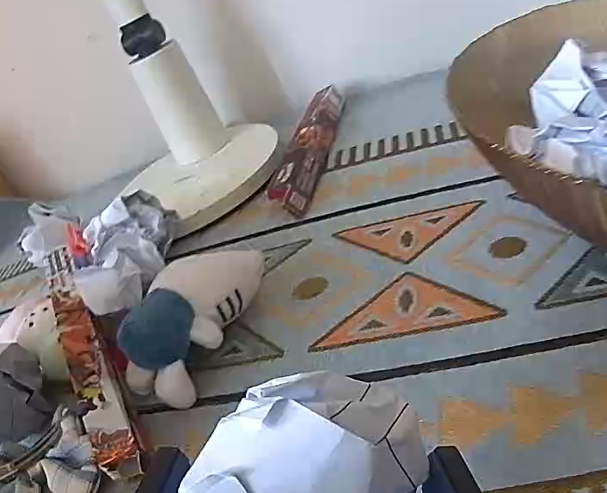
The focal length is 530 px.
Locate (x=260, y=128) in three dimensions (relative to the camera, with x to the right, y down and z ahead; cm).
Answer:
(-3.6, -9.9, 43.6)

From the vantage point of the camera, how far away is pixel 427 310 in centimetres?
22.4

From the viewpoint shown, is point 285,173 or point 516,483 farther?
point 285,173

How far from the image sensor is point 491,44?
0.272 metres

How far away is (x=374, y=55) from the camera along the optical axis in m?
0.438

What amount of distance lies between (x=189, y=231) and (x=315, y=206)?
89 millimetres

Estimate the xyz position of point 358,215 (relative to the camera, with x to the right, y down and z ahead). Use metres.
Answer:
(0.031, -0.018, 0.306)

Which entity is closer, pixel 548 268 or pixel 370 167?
pixel 548 268

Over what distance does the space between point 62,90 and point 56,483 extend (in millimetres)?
415

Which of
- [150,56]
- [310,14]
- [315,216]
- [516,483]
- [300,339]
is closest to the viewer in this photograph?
[516,483]

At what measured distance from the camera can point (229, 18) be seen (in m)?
0.433

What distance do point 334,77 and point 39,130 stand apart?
319 mm

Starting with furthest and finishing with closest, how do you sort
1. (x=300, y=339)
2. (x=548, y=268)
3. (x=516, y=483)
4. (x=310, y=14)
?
(x=310, y=14)
(x=300, y=339)
(x=548, y=268)
(x=516, y=483)

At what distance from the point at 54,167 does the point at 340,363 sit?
464mm

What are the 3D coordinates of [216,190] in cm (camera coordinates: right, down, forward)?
(-6.1, -4.0, 36.9)

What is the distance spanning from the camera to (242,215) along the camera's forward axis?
357mm

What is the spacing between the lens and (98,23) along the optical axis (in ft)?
1.461

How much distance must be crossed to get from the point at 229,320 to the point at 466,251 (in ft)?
0.389

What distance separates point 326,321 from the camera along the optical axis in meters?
0.242

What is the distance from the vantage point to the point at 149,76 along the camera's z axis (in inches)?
15.37

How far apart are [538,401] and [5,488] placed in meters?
0.242

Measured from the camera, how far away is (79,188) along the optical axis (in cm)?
56.0

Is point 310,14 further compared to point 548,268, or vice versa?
point 310,14
